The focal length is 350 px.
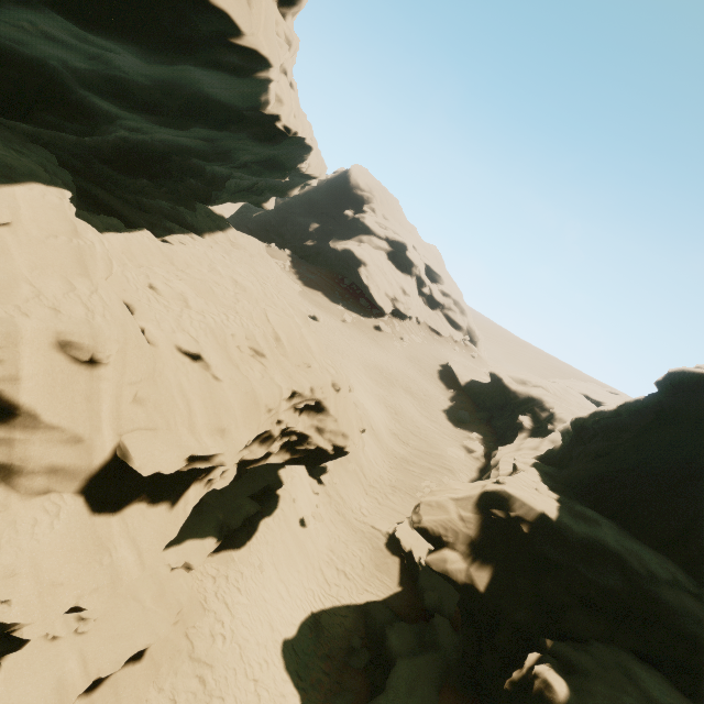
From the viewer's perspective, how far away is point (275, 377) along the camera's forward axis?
11719mm

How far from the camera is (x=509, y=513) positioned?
13.3m

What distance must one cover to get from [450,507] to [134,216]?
68.9ft

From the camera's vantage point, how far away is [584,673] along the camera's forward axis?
8836 mm

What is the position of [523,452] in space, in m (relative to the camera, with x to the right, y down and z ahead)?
(12.64, 7.44, 26.02)

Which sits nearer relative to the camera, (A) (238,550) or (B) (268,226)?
(A) (238,550)

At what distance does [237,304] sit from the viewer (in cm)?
1330

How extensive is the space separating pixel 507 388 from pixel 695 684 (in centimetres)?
2930

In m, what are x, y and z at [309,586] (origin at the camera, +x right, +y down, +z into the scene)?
(-1.74, 9.67, 14.49)

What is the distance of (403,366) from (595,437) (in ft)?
86.7

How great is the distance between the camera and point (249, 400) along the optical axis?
33.1ft

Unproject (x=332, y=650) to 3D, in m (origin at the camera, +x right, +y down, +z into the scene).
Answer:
(-0.70, 10.82, 12.76)

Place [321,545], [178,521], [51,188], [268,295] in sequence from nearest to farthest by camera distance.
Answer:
[178,521] → [51,188] → [268,295] → [321,545]

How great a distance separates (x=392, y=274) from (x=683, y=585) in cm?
5007

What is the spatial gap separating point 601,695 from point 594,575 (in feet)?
11.7

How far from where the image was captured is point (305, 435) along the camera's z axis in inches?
526

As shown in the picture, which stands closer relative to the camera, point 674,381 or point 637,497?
point 637,497

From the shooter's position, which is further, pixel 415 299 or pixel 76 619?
pixel 415 299

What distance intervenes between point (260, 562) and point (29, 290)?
11702 mm

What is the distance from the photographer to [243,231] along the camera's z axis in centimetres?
6397

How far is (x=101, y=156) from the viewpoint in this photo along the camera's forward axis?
1611cm

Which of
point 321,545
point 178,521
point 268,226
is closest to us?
point 178,521

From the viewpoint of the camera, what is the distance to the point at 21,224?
7641 millimetres
